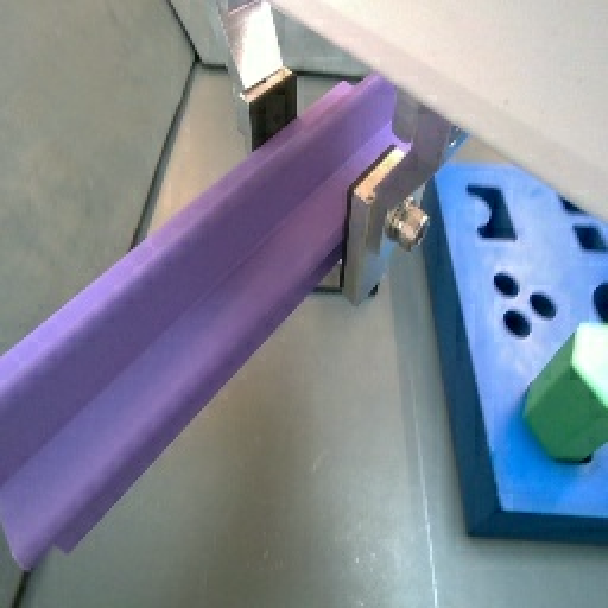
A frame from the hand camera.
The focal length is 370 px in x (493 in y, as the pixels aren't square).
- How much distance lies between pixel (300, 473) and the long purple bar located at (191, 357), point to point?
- 17.7 centimeters
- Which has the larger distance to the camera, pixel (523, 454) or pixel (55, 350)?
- pixel (523, 454)
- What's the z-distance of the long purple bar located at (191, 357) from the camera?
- 10.2 centimeters
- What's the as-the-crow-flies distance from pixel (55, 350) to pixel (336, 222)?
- 8.5 centimeters
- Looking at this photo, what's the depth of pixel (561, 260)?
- 28.5 centimeters
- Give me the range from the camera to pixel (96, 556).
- 23.1 centimeters
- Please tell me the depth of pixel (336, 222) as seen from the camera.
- 12.4 centimeters
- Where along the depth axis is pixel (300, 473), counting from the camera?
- 25.7 centimeters
